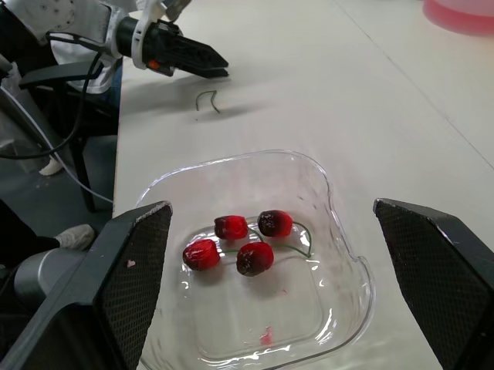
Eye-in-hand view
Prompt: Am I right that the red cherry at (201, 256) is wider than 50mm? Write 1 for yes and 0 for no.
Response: 0

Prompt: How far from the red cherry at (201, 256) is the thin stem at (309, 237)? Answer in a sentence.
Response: Between the thin stem at (309, 237) and the red cherry at (201, 256), the distance is 100mm.

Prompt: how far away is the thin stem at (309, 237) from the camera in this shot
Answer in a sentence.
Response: The thin stem at (309, 237) has a depth from the camera of 281mm.

